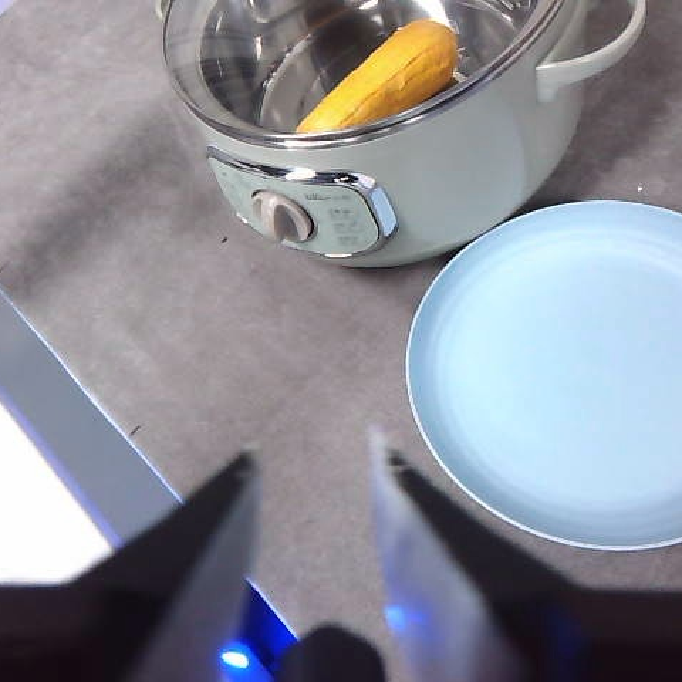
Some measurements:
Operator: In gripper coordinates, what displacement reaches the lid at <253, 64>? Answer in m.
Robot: left: 0.044, up: 0.088, forward: 0.359
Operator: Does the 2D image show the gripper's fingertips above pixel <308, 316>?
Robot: Nope
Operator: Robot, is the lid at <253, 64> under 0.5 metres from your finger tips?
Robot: Yep
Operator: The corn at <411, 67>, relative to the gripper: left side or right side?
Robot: right
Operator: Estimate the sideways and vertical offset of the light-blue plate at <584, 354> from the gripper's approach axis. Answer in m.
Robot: right: 0.151, down: 0.068
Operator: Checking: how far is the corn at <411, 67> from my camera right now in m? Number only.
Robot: 0.397
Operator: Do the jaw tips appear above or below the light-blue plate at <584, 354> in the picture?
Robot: Below
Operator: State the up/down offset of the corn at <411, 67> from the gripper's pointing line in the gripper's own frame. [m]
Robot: up: 0.085
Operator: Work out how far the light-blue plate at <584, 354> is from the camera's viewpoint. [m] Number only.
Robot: 0.364
